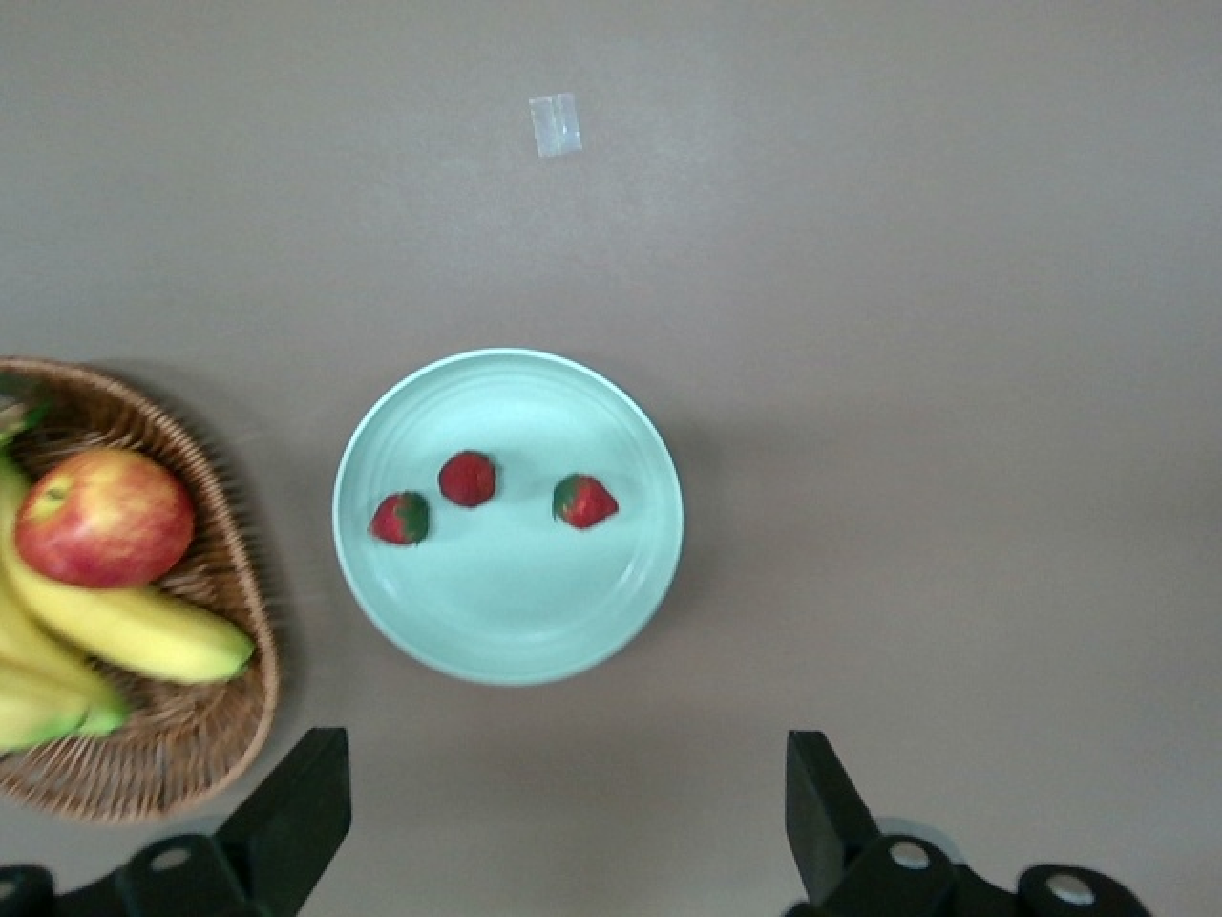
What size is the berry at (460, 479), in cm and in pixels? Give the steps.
True size ~ 3.1 cm
Edges: (438, 479), (495, 479)
Size in the image = 495 - 438 = 57 px
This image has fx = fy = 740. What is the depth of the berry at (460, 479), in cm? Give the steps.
Distance = focal length * true size / size in the image = 740 * 3.1 / 57 = 40.2 cm
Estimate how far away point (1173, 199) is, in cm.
41.8
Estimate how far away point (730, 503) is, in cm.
45.0
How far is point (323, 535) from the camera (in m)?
0.444
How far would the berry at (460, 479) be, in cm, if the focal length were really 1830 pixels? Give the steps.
Distance = focal length * true size / size in the image = 1830 * 3.1 / 57 = 99.5 cm
